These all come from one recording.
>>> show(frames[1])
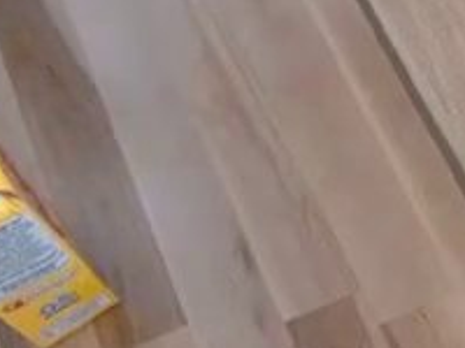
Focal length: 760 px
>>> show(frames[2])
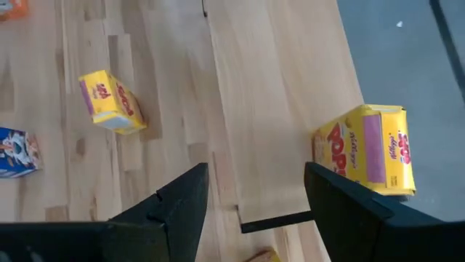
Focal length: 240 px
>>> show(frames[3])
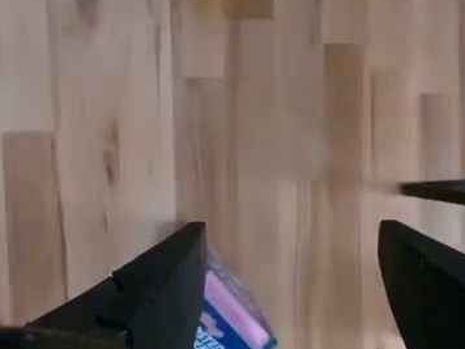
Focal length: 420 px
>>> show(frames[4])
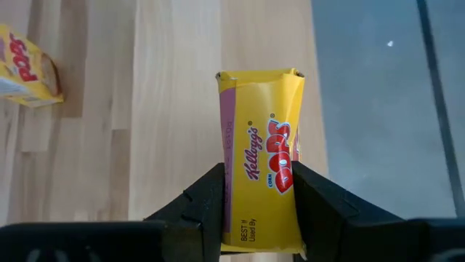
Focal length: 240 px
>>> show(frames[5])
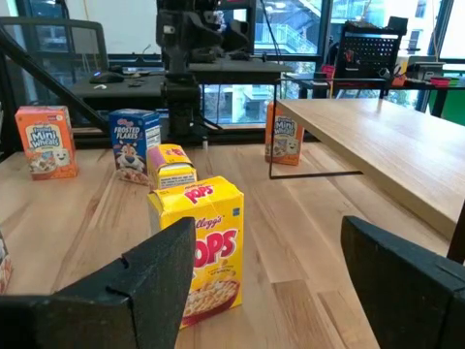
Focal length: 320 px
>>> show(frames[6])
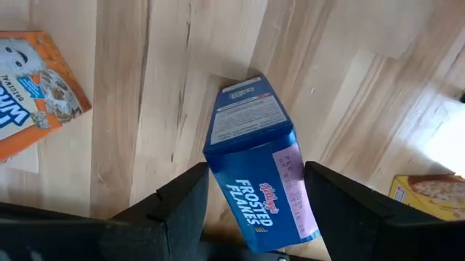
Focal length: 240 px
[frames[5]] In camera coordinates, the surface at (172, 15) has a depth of 50.1 centimetres.
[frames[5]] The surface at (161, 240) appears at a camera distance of 8.5 centimetres.
